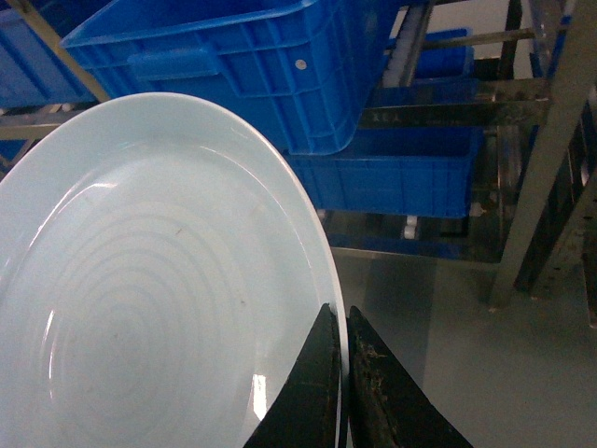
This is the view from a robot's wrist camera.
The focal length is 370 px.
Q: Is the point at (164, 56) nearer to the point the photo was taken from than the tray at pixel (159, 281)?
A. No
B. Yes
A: A
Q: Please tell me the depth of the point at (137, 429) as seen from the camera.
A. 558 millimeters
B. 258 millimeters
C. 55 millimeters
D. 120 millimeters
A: D
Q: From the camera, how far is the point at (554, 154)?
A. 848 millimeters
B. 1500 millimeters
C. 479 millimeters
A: C
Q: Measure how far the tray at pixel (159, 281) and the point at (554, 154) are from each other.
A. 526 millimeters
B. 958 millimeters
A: A
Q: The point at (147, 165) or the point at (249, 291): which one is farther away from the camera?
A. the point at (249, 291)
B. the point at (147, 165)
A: B
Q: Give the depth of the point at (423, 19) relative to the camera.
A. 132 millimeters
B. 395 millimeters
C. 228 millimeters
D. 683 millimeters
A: D
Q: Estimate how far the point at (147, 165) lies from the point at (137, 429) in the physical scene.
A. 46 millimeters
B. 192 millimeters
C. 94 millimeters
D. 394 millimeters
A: C
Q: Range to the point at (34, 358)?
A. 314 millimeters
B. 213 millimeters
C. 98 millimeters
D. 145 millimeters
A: D
